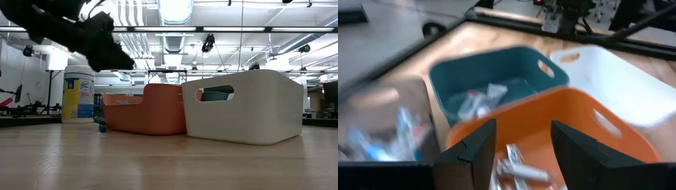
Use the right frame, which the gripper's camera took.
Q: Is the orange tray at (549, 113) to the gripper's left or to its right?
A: Right.
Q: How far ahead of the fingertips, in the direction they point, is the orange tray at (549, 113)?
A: Approx. 14.6 centimeters.
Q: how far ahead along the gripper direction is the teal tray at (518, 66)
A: Approx. 26.8 centimeters.
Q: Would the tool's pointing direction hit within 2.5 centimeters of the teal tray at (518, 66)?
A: Yes.
